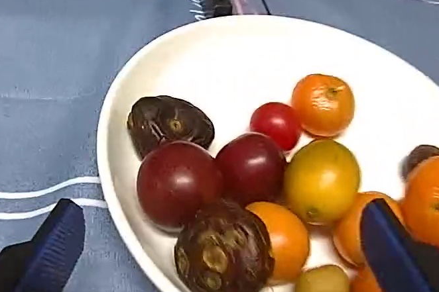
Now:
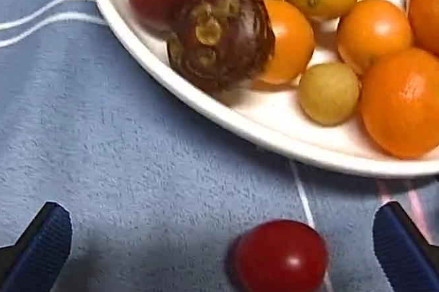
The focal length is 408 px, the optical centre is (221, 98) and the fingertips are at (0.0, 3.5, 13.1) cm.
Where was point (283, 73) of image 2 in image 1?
[281, 278]
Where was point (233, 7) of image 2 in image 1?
[238, 239]
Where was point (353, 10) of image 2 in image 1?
[350, 209]
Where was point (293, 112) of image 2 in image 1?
out of view
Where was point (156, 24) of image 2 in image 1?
[162, 226]
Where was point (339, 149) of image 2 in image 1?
out of view
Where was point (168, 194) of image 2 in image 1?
out of view
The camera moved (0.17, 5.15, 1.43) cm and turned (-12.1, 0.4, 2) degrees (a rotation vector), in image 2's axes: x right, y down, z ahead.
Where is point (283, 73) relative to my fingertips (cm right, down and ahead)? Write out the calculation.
Same point in image 1: (281, 278)
Lens distortion: too large to triangulate
Depth ≈ 16.3 cm
Right of the camera = (x - centre x) × depth / focal length = (283 - 221) × 16.3 / 408 = 2.5 cm
Down from the camera = (y - centre y) × depth / focal length = (73 - 98) × 16.3 / 408 = -1.0 cm
From the fingertips = (right, down, depth) - fingertips = (2.5, -1.0, 16.3) - (0.0, 3.5, 13.1) = (2.5, -4.5, 3.2) cm
Would closing now pinch that exact spot? no
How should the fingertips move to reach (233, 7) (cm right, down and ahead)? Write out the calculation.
Same point in image 1: (238, 239)
Lens distortion: small
With the camera's turn undone = (238, 239) rotated by (12.1, -0.4, -2) degrees = (238, 147)
Parallax in y = 147 - 7 = 140 px
Pixels from centre = 147 - 98 = 49 px
Depth = (focal length × move down - pixels from centre × move ahead) / parallax = (408 × 5.15 - 49 × 1.43) / 140 = (2101.2 - 70.07) / 140 = 2031.13 / 140 = 14.5 cm
Right of the camera = (x - centre x) × depth / focal length = (233 - 221) × 14.5 / 408 = 0.4 cm
Down from the camera = (y - centre y) × depth / focal length = (7 - 98) × 14.5 / 408 = -3.2 cm
From the fingertips = (right, down, depth) - fingertips = (0.4, -3.2, 14.5) - (0.0, 3.5, 13.1) = (0.4, -6.7, 1.4) cm
Would closing now pinch that exact spot? no
